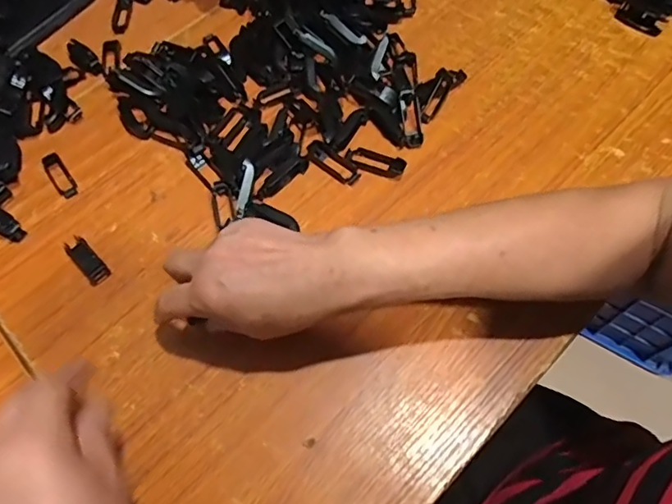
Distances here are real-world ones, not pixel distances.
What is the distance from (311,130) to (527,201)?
233 millimetres

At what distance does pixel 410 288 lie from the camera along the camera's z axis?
32.4 cm

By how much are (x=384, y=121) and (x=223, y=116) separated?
0.16 metres

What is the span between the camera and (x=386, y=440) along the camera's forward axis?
36.9cm

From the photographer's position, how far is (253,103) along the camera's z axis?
51.0 centimetres

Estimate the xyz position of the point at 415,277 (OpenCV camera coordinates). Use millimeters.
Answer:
(50, 16, 322)

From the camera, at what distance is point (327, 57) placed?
512 mm

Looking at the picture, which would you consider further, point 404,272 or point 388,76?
point 388,76

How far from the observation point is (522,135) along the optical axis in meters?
0.48

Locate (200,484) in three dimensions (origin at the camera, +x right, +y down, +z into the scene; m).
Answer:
(-0.095, 0.162, 0.353)

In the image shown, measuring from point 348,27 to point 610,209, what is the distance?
314mm

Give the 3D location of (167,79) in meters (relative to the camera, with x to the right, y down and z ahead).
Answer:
(-0.167, -0.172, 0.502)

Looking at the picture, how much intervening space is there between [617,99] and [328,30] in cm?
28.8

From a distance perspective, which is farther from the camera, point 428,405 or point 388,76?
point 388,76

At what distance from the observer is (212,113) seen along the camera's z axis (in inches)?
19.32

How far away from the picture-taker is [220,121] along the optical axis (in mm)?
493

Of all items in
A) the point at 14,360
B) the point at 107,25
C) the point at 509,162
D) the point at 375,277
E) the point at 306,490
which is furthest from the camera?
the point at 107,25

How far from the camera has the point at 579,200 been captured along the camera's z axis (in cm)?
33.1

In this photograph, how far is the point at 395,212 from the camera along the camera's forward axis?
45.6 centimetres

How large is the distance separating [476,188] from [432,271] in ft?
0.56

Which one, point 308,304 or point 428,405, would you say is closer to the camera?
point 308,304

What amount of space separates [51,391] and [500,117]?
1.429ft

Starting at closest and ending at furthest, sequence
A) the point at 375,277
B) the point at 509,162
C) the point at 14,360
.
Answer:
the point at 375,277, the point at 14,360, the point at 509,162
